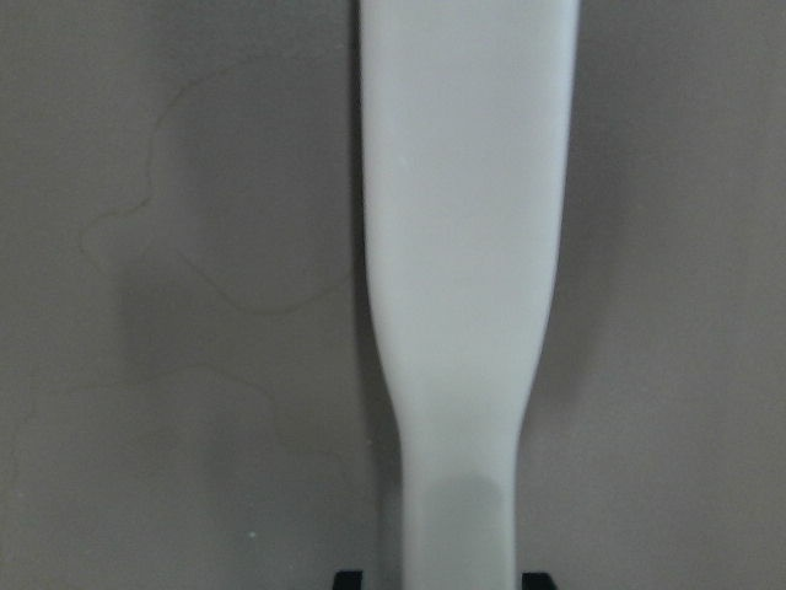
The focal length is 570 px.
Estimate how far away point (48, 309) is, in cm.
16.1
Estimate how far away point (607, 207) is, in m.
0.165
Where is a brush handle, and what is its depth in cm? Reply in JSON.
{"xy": [468, 79], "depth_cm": 10.3}
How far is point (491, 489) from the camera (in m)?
0.126
